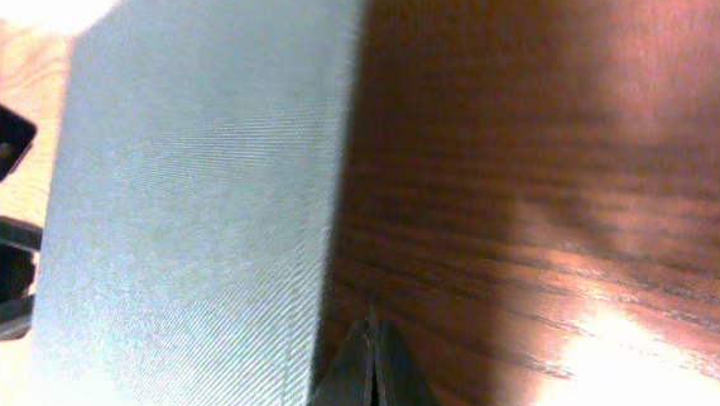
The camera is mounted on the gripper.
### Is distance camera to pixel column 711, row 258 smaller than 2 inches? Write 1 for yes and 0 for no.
0

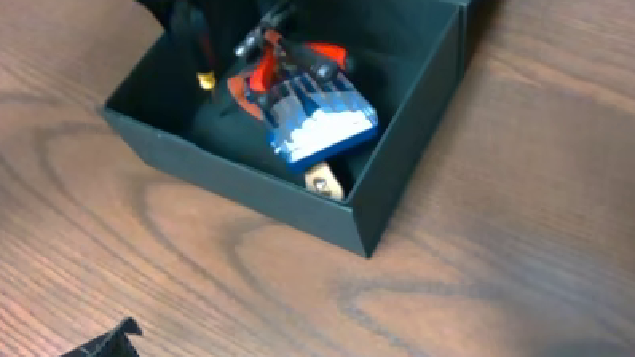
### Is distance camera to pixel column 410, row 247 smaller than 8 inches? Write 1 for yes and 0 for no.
0

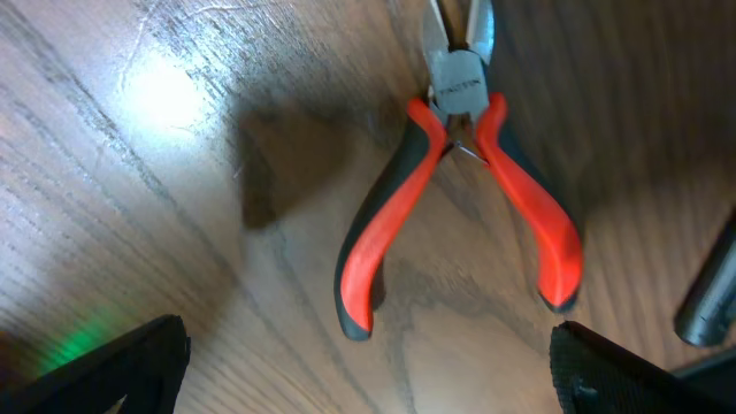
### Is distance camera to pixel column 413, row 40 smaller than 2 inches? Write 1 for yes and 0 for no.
0

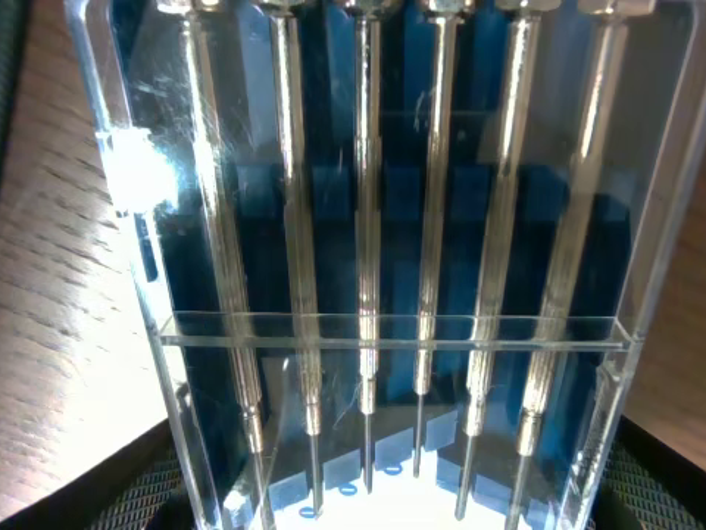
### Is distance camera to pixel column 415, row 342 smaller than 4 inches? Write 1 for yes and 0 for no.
1

